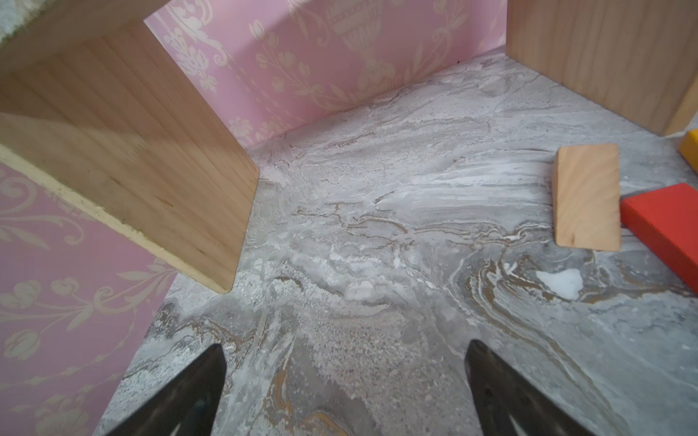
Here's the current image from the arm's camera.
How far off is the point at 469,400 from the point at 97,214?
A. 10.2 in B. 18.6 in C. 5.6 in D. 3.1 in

A. 10.2 in

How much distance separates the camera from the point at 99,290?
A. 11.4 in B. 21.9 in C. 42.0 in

A. 11.4 in

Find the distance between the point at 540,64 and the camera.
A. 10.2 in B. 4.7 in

A. 10.2 in

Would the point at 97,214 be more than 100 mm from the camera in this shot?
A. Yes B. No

A. Yes

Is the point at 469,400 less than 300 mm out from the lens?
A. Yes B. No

A. Yes

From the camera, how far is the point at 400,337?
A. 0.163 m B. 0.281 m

A. 0.163 m

